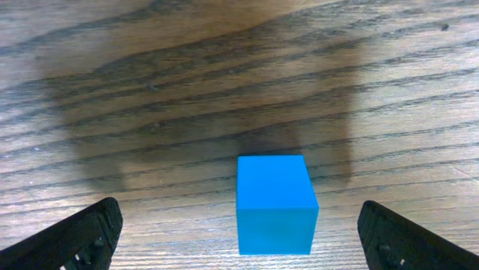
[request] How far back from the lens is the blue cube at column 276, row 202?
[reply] Roughly 3.0 inches
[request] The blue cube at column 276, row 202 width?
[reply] Roughly 1.0 inches
